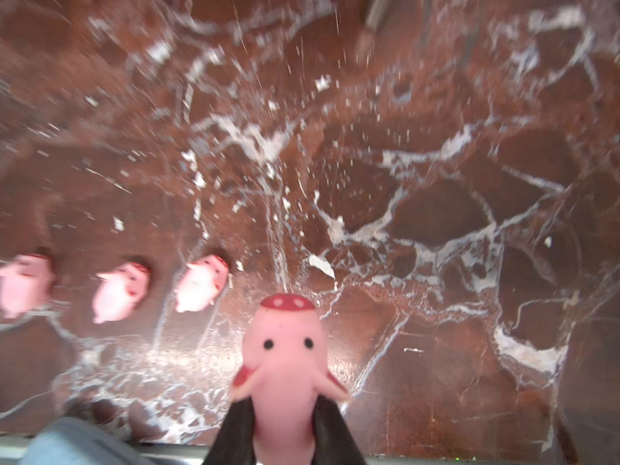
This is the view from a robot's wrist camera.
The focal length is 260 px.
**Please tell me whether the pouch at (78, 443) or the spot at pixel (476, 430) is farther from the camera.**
It would be the spot at pixel (476, 430).

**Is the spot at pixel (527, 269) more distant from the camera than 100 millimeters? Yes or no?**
Yes

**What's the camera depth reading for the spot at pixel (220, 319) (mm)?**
Close to 228 millimeters.

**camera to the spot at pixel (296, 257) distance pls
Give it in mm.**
The camera is 237 millimeters from the spot at pixel (296, 257).

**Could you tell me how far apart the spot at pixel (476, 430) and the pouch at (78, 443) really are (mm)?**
That's roughly 327 millimeters.

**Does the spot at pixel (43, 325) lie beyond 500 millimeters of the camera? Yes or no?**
No

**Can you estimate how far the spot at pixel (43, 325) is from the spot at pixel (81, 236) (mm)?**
83 millimeters

